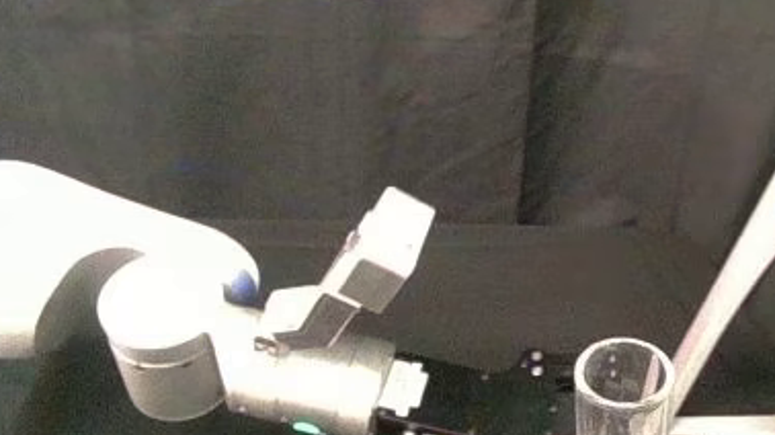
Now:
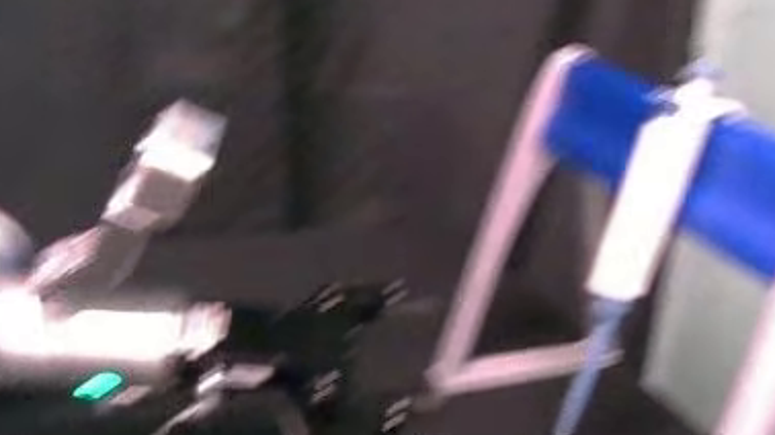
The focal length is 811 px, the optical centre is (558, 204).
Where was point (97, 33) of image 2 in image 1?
[361, 23]
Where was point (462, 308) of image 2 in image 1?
[677, 366]
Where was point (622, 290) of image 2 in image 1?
out of view
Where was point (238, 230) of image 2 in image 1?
[472, 218]
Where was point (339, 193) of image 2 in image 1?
[573, 190]
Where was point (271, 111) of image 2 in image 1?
[515, 106]
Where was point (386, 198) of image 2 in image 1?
[620, 198]
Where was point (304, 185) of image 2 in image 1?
[539, 179]
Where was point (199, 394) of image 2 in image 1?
out of view
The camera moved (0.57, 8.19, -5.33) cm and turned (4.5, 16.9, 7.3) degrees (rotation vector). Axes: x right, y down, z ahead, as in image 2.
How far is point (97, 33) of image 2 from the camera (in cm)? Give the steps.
Match in image 1: (361, 23)
Lens distortion: small
With the camera's turn undone = (361, 23) rotated by (-4.5, -16.9, -7.3) degrees = (64, 116)
Shift in y = 116 - 33 = 83 px
Pixels from centre = 116 - 204 = -88 px
Depth = (focal length × move down - pixels from centre × move ahead) / shift = (811 × 8.19 - (-88) × (-5.33)) / 83 = (6642.09 - 469.04) / 83 = 6173.05 / 83 = 74.4 cm
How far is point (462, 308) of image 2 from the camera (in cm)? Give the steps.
Match in image 1: (677, 366)
Lens distortion: small
With the camera's turn undone = (677, 366) rotated by (-4.5, -16.9, -7.3) degrees = (461, 432)
Shift in y = 432 - 308 = 124 px
Pixels from centre = 432 - 204 = 228 px
Depth = (focal length × move down - pixels from centre × move ahead) / shift = (811 × 8.19 - 228 × (-5.33)) / 124 = (6642.09 - (-1215.24)) / 124 = 7857.33 / 124 = 63.4 cm
